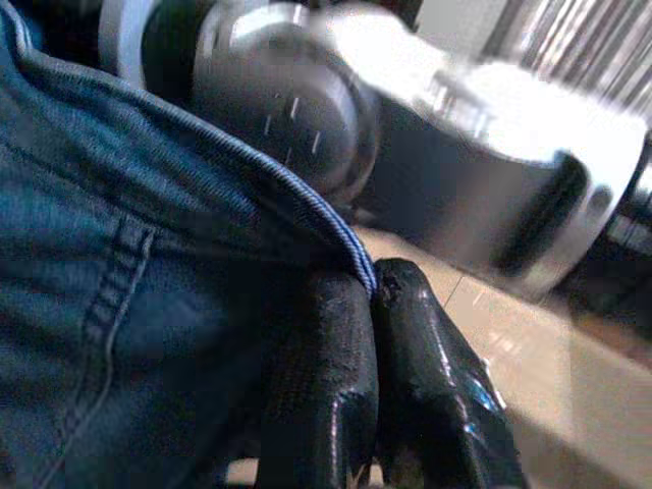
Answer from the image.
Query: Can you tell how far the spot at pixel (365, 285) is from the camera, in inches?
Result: It's 3.2 in away.
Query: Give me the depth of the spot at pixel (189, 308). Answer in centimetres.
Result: 11.3 cm.
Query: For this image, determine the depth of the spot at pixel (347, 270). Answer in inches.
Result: 3.4 in from the camera.
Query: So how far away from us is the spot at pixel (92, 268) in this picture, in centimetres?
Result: It's roughly 12.4 cm from the lens.
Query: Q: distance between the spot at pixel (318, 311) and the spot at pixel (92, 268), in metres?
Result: It's about 0.090 m.
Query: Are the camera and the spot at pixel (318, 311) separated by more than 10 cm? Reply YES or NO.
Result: NO
